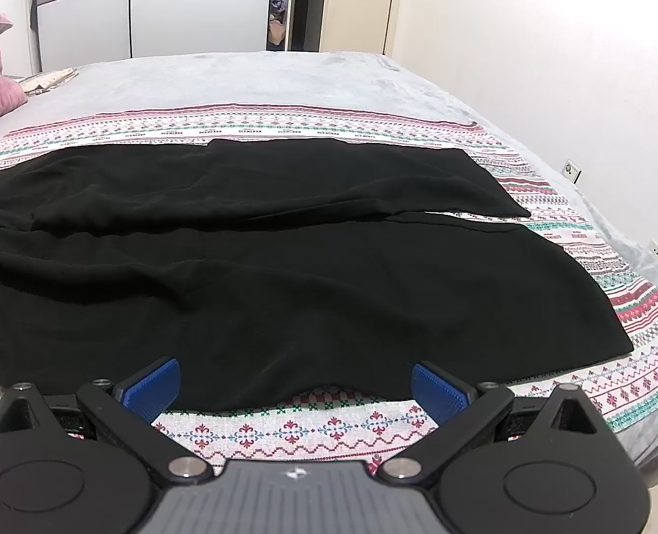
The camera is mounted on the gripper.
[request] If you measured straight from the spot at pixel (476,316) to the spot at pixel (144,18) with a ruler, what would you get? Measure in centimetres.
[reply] 234.1
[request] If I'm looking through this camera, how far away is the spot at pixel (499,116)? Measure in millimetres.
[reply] 1591
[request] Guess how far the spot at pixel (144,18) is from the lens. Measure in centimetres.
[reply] 158.1
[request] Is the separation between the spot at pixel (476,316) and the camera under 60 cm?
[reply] Yes.
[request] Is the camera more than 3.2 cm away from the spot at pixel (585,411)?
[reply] Yes.
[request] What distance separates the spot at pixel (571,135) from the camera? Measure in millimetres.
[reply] 1172
